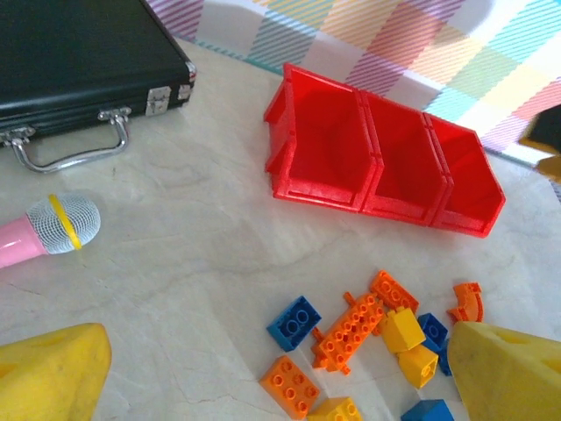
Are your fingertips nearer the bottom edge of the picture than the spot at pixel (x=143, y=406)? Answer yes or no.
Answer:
No.
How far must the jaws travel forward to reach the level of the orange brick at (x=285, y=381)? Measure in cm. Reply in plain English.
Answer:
The along-axis distance from the fingertips to the orange brick at (x=285, y=381) works out to 14.7 centimetres.
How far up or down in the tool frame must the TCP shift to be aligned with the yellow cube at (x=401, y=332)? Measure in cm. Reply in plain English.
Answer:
The gripper's vertical error to the yellow cube at (x=401, y=332), expressed in its own frame, is 21.5 centimetres down.
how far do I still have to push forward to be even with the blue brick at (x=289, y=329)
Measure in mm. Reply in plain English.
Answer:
The forward distance from the fingertips along the tool axis to the blue brick at (x=289, y=329) is 194 millimetres.
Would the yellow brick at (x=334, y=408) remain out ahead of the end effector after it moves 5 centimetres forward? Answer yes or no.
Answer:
yes
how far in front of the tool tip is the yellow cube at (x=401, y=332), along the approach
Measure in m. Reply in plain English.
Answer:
Depth-wise, along the approach, the yellow cube at (x=401, y=332) lies in front of the fingers by 0.215 metres.
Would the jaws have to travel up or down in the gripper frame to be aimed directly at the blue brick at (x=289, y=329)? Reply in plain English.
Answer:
For pointing at the blue brick at (x=289, y=329), the required vertical shift in the gripper's frame is down.
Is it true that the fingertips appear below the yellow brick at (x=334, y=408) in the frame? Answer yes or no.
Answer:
No.
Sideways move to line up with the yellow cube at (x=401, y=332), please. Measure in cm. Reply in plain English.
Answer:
Centering the tool tip on the yellow cube at (x=401, y=332) calls for a sideways translation of 14.0 centimetres right.
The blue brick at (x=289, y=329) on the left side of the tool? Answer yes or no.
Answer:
no
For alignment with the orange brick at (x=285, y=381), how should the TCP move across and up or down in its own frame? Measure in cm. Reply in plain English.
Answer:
To center the orange brick at (x=285, y=381) on the tool axis, the gripper moves 0.9 centimetres right and 20.8 centimetres down.
